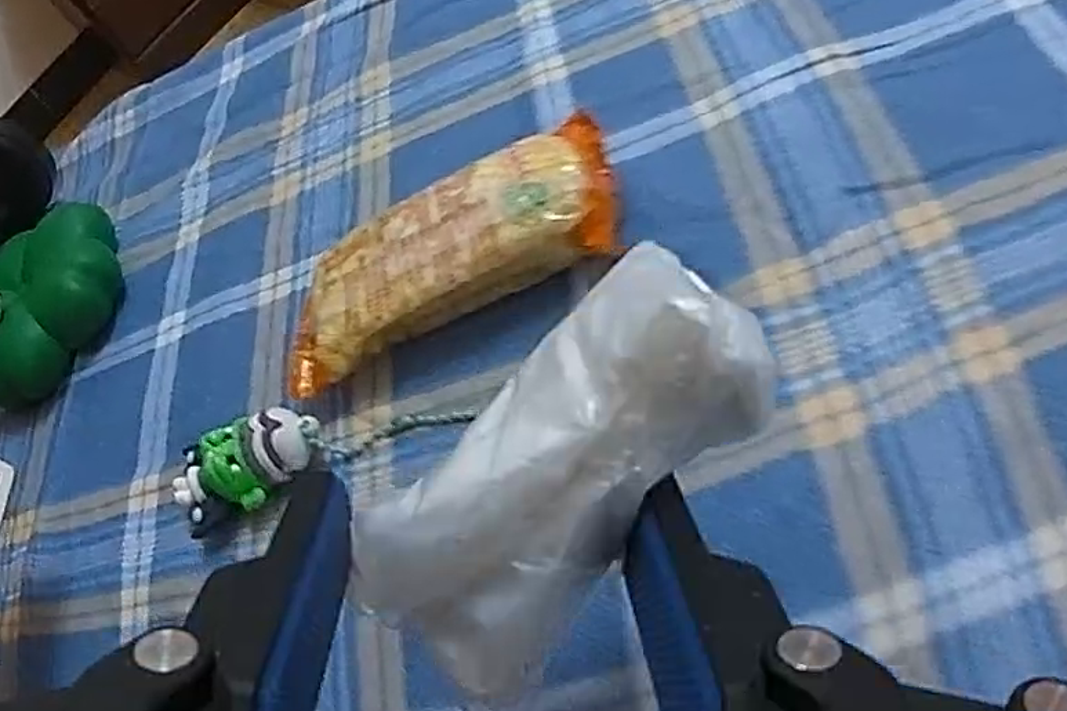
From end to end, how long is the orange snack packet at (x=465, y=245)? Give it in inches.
The longest visible dimension of the orange snack packet at (x=465, y=245) is 3.9 in.
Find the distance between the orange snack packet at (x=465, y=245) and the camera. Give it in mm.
The orange snack packet at (x=465, y=245) appears at a camera distance of 220 mm.
